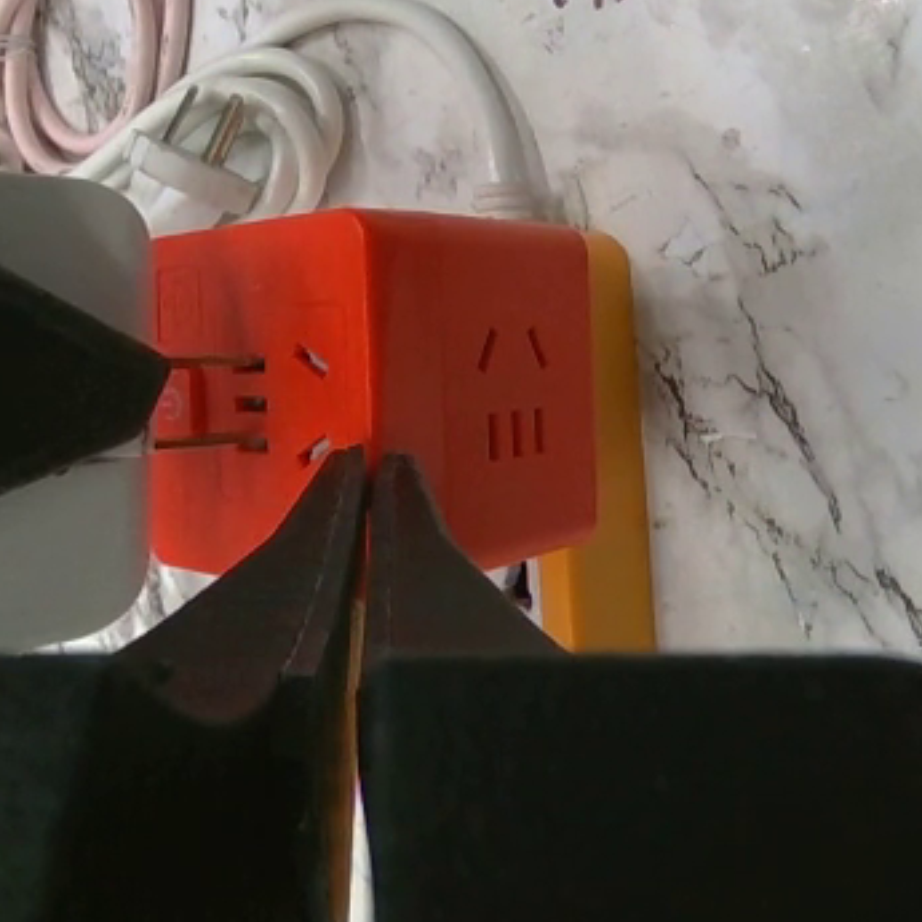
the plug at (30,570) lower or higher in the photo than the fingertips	lower
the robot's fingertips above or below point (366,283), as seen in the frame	below
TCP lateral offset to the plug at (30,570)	4.6 centimetres to the left
